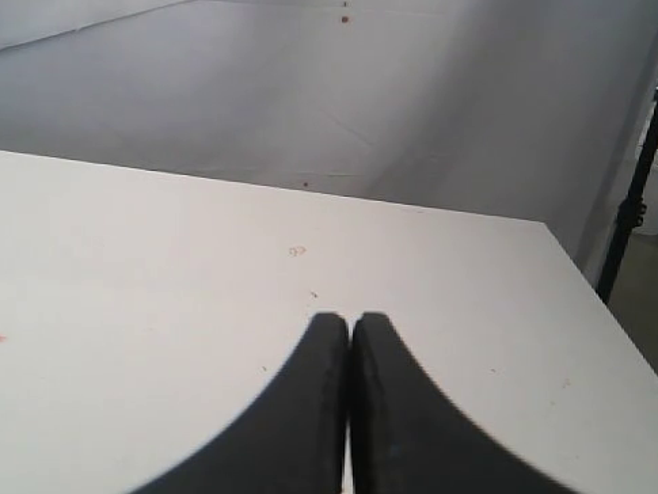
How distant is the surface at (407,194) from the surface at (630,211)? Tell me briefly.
I'd say 12.9 inches.

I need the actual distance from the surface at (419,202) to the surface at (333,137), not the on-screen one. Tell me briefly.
About 7.0 inches, straight-line.

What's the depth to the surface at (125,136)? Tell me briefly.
Roughly 37.6 inches from the viewpoint.

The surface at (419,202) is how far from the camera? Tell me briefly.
It's about 41.2 inches away.

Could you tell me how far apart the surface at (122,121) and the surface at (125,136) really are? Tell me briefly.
Close to 0.9 inches.

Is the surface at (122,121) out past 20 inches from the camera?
yes

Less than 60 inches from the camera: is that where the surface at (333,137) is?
yes

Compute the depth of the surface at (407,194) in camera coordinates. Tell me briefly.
About 40.8 inches from the camera.

